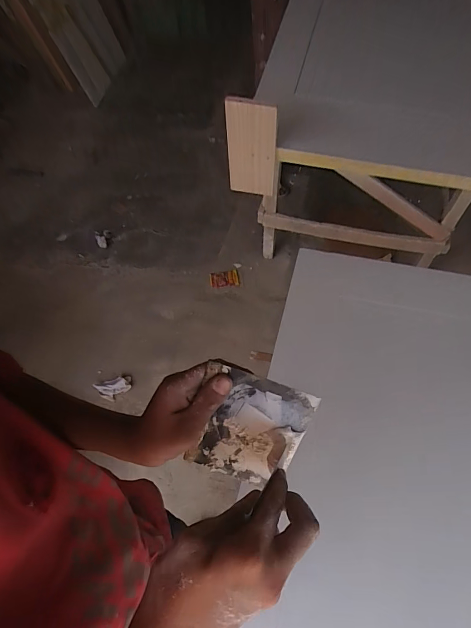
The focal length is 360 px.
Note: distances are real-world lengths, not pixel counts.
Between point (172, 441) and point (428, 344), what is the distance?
0.649 metres

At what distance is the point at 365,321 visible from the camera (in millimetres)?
777

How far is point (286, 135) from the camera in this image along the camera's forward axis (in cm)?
126.5

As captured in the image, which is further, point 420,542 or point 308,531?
point 420,542

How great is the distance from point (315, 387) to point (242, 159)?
70.2 cm

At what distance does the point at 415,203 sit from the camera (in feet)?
5.047

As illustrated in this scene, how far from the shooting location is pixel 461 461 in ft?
2.186

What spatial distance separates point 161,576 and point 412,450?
2.187 ft

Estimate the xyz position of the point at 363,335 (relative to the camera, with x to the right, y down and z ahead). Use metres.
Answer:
(0.278, 0.059, 0.776)

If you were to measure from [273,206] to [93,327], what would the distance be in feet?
3.522

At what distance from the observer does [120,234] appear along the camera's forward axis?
2100 millimetres

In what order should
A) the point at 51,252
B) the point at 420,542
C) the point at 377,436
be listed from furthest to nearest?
the point at 51,252
the point at 377,436
the point at 420,542

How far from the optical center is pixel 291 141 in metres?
1.269

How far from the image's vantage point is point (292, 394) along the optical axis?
29.4cm

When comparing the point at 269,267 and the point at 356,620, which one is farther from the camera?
the point at 269,267

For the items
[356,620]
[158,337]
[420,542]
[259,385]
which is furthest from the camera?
[158,337]

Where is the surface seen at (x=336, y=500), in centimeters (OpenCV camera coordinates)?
(20.8, 39.3, 66.5)

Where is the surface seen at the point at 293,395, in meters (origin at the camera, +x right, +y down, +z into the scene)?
(0.050, 0.074, 0.295)

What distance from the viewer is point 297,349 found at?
0.790m

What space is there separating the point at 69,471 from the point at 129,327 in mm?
1564

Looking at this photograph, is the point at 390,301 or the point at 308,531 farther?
the point at 390,301

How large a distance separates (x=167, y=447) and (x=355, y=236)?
1555 mm

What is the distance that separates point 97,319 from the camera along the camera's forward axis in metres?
1.885
